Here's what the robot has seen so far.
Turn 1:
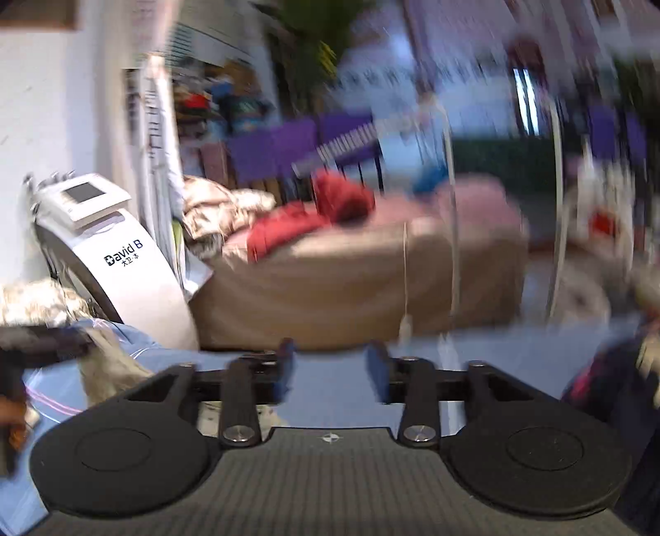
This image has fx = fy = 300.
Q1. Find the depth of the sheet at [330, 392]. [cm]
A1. 40cm.

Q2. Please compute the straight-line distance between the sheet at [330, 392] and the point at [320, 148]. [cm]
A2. 173cm.

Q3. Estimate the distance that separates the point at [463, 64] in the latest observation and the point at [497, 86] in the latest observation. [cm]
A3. 47cm.

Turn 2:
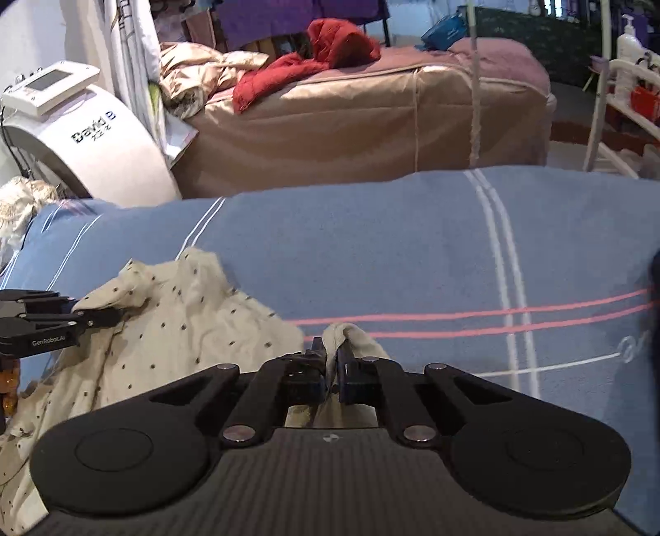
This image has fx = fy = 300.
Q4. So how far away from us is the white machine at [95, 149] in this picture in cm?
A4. 67cm.

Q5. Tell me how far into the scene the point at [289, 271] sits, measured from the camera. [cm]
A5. 27cm.

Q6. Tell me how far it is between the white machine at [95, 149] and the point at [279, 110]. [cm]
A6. 60cm.

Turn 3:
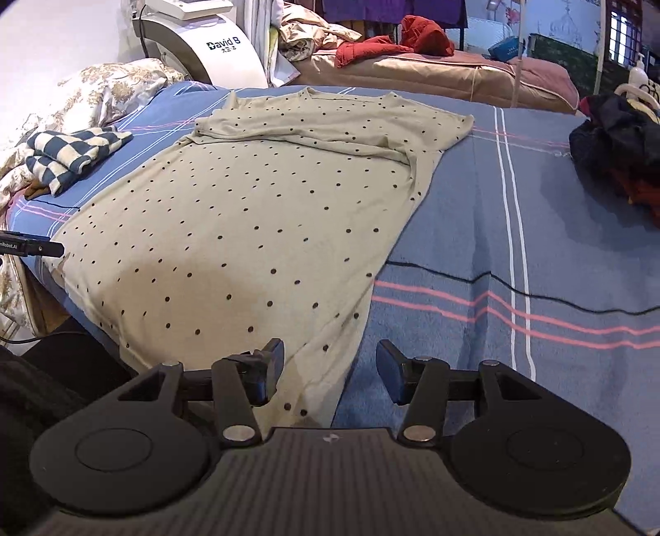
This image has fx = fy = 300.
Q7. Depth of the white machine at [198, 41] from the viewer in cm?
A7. 83cm.

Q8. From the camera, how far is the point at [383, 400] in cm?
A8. 16cm.

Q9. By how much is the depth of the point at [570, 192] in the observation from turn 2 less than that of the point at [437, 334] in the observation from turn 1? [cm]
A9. 85cm.

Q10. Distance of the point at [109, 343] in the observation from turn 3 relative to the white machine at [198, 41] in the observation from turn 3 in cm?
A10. 113cm.

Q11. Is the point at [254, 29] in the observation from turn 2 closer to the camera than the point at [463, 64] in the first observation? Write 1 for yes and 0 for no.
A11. 1

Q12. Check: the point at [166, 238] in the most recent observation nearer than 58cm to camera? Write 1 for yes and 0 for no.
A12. 1

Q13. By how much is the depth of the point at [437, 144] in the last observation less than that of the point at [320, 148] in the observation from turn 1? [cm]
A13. 151cm.

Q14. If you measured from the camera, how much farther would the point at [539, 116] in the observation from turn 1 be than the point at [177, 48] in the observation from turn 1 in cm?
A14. 111cm.

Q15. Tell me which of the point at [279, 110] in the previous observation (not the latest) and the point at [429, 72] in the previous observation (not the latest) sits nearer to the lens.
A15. The point at [429, 72] in the previous observation (not the latest).

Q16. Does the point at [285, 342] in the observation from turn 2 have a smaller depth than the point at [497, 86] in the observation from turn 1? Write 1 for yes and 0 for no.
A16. 1

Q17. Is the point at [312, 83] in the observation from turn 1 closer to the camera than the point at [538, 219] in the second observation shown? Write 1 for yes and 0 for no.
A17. 0

